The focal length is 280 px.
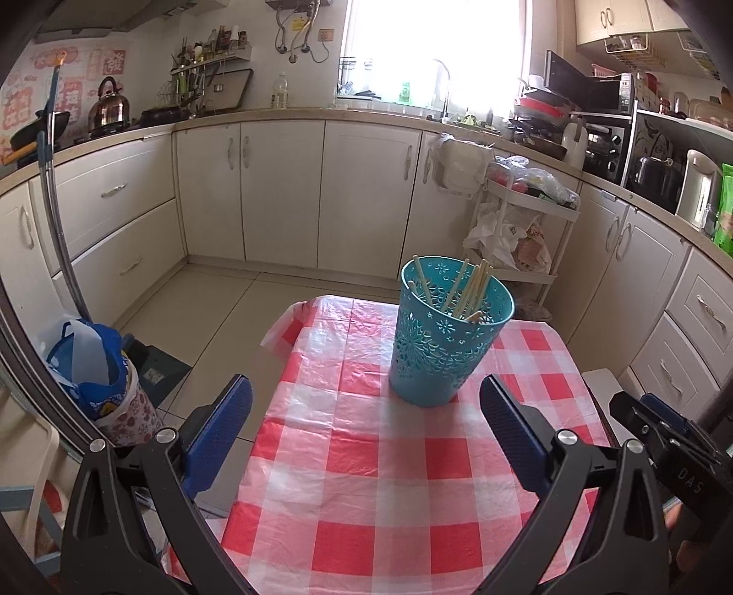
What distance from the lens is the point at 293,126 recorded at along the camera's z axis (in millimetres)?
943

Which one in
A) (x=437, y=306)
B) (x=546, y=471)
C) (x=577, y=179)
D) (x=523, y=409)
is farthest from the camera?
(x=577, y=179)

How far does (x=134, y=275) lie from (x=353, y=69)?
1567mm

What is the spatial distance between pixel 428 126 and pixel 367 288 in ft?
2.536

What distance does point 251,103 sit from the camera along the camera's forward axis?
1273 millimetres

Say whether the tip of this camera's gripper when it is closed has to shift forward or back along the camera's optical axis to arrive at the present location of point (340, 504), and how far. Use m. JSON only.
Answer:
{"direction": "forward", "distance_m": 0.095}

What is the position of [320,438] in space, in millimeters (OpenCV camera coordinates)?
(-50, 161, 290)

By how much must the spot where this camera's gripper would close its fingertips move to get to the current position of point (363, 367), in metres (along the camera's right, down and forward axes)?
(-0.001, 0.064, 0.261)

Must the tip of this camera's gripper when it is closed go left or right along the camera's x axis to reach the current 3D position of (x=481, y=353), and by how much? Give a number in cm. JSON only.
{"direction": "right", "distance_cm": 12.7}

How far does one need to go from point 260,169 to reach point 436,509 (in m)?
1.234

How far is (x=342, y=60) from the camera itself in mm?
1181

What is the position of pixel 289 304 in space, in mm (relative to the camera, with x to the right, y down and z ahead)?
(-320, 28, 1185)

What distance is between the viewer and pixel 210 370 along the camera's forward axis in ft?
2.748

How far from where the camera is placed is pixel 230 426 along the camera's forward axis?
8.9cm

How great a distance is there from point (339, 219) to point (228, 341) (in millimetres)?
667

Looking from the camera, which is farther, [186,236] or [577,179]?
[186,236]

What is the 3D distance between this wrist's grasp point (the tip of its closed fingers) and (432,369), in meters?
0.187

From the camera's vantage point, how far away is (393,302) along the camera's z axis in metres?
1.277

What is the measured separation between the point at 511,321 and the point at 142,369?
1125 mm

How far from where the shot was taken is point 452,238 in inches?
45.13

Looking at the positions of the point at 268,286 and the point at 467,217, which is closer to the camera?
the point at 467,217

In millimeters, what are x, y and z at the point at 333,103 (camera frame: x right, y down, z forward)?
(-175, -1087, 1305)

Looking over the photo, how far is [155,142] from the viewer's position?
83.2 centimetres

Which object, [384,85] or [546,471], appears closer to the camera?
[546,471]

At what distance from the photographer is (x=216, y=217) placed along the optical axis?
118.3 cm

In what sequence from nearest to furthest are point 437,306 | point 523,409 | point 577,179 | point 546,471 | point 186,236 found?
point 546,471, point 523,409, point 437,306, point 577,179, point 186,236

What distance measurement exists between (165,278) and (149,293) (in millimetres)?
137
